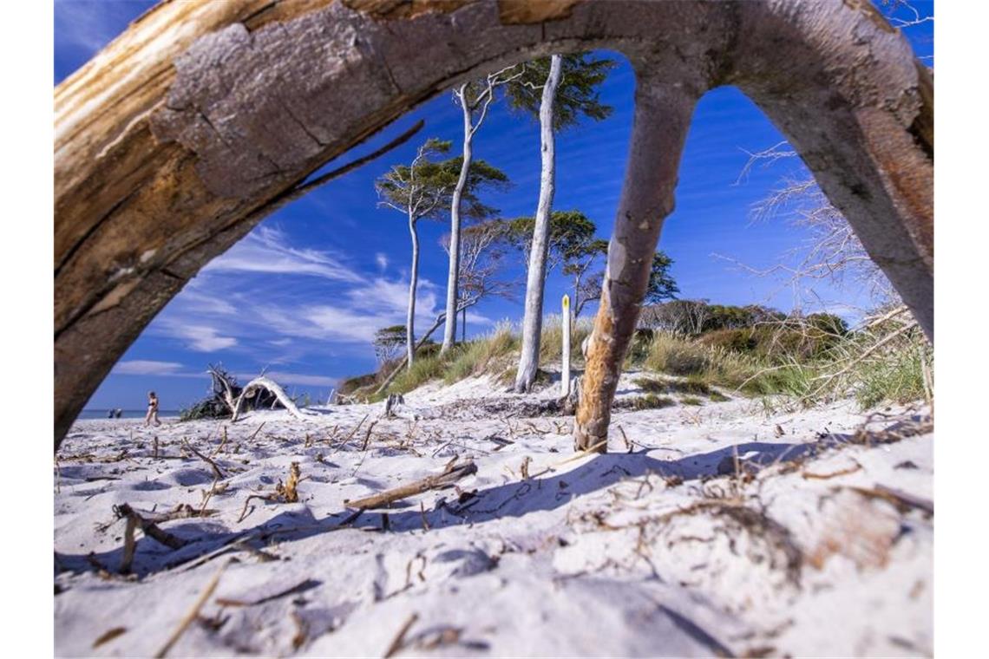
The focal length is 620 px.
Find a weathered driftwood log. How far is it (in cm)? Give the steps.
Position in the image: (633, 247)
Edge pixels: (586, 448), (671, 87)
Span in the image = sqrt((671 - 586)^2 + (448 - 87)^2) = 371 px
Real span ≈ 154.6 cm
Depth = focal length * real span / span in the image = 620 * 154.6 / 371 = 258.4 cm
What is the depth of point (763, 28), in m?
2.330
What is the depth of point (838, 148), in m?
2.454
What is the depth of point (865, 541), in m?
1.801
